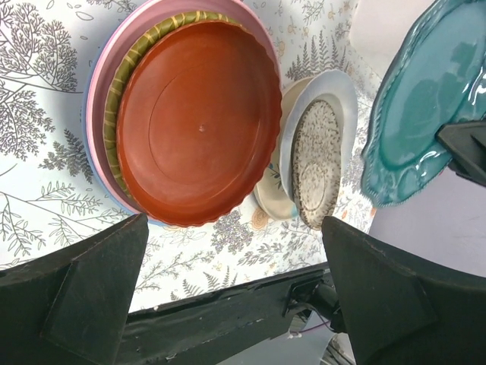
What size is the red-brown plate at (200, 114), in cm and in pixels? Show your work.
Physical size ≈ 16.8 cm
Edges: (181, 225), (215, 21)
Apparent size = √((215 - 181)² + (225 - 21)²) = 207 px
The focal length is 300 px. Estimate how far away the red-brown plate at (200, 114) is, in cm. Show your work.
Distance from the camera = focal length × physical size / apparent size = 300 × 16.8 / 207 = 24.3 cm
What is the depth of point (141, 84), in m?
0.210
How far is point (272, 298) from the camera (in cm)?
52.5
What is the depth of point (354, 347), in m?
0.108
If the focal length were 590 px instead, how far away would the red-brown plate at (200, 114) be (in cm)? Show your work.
Distance from the camera = focal length × physical size / apparent size = 590 × 16.8 / 207 = 47.9 cm
